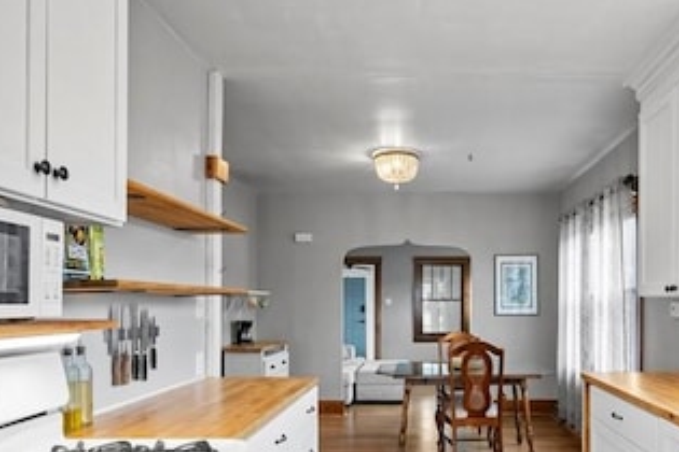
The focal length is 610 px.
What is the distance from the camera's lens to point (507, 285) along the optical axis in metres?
7.18

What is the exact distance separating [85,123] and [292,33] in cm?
159

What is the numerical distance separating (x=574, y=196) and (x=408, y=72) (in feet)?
11.8

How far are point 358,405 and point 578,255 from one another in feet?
11.5

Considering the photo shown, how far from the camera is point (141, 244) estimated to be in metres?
2.88

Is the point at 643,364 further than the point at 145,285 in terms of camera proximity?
Yes

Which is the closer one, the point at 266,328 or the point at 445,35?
the point at 445,35

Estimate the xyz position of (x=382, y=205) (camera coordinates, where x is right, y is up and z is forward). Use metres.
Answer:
(0.55, 0.21, 7.42)

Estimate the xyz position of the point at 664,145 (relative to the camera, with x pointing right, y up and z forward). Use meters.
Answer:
(1.70, 0.42, 3.06)

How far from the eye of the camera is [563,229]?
6583 millimetres

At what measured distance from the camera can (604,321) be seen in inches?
194

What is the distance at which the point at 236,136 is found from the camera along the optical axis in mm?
5229

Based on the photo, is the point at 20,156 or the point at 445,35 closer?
the point at 20,156

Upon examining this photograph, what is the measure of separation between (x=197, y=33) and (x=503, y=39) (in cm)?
149

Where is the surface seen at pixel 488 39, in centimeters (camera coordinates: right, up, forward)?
(76, 91, 312)

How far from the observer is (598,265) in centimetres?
520

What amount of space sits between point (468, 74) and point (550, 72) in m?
0.46

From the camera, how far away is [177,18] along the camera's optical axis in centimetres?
313

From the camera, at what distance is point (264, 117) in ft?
15.3

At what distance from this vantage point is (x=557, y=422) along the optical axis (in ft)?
20.1

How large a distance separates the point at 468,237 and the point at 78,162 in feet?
19.4

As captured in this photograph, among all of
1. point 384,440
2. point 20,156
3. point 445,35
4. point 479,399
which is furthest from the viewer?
point 384,440

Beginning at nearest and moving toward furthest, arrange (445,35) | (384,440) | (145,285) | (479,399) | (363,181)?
1. (145,285)
2. (445,35)
3. (479,399)
4. (384,440)
5. (363,181)
